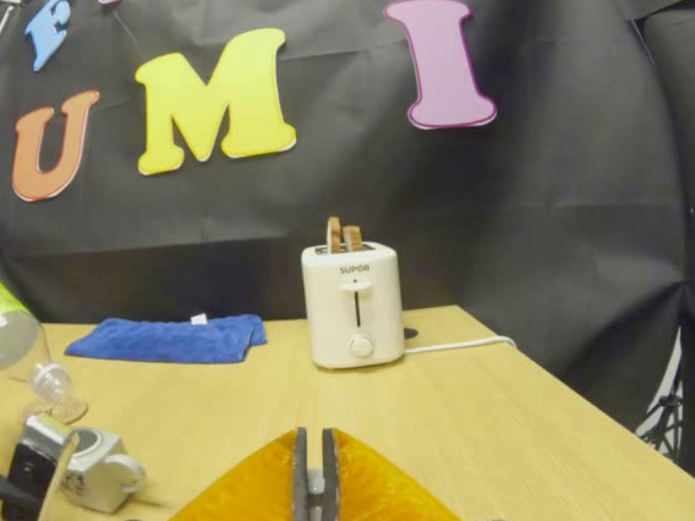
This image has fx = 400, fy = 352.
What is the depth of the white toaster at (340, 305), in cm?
52.5
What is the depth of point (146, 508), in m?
0.240
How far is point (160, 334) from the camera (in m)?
0.703
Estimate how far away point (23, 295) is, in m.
0.951
